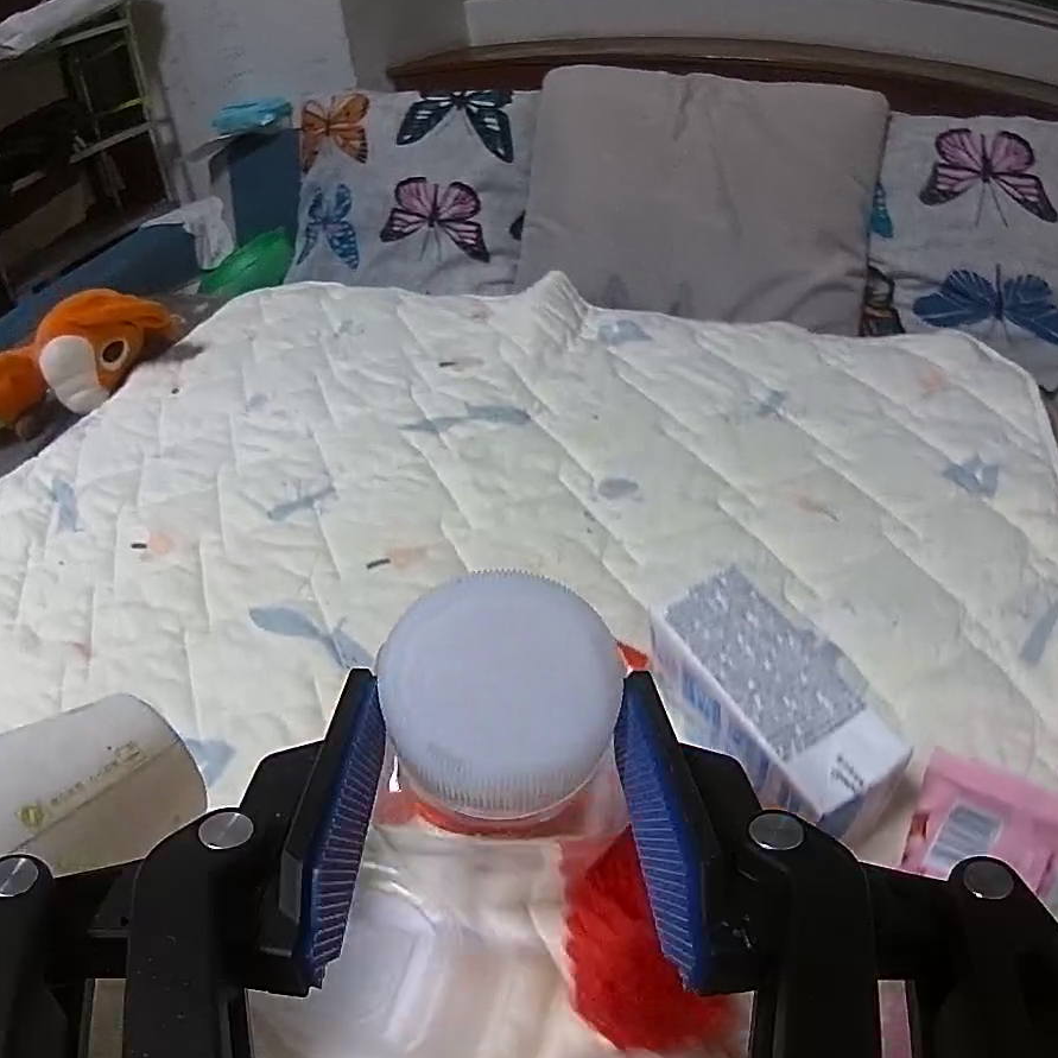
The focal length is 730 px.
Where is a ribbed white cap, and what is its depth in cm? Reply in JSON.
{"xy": [502, 679], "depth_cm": 11.2}
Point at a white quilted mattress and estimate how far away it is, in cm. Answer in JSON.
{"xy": [226, 539], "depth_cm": 44.5}
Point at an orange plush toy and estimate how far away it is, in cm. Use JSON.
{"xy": [93, 336], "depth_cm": 59.4}
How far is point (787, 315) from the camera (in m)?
1.034
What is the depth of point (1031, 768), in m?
0.242
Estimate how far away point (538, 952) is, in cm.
23.2
